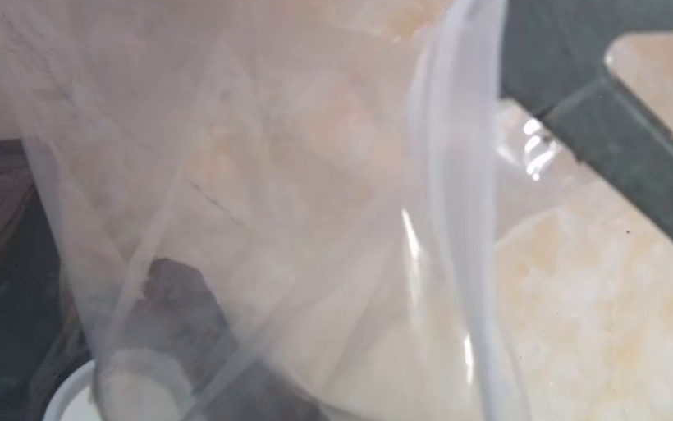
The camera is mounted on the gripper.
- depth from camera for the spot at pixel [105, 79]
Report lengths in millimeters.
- approx. 322 millimeters
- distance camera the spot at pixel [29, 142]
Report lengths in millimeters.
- approx. 310 millimeters
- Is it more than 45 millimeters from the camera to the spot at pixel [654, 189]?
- yes
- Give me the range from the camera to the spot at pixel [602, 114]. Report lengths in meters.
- approx. 0.063 meters
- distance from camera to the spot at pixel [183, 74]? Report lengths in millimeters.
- approx. 326 millimeters
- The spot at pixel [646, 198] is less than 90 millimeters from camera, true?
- yes
